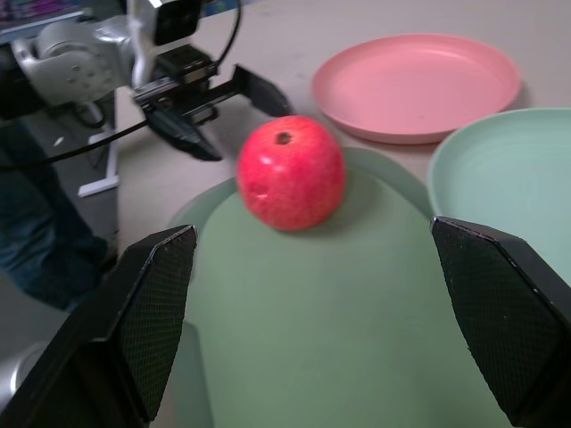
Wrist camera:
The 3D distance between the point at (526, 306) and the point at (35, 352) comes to 40 cm.
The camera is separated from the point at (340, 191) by 24 cm.
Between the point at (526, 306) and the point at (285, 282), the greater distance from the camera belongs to the point at (285, 282).
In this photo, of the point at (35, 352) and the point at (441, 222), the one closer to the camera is the point at (441, 222).
